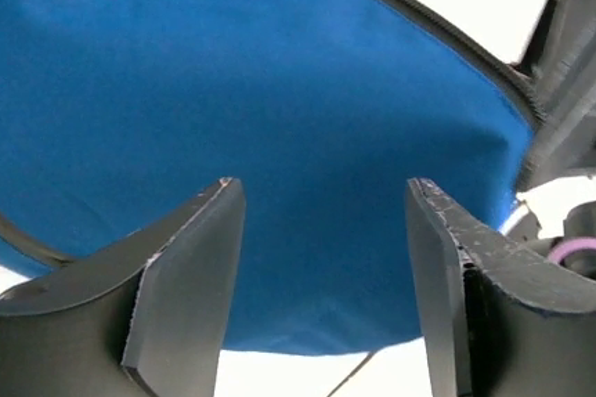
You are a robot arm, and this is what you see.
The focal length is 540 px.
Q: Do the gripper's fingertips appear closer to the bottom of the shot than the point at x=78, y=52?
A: yes
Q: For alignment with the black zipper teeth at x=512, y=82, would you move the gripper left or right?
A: right
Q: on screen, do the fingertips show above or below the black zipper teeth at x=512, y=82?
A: below
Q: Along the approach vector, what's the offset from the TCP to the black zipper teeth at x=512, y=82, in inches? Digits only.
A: 1.6
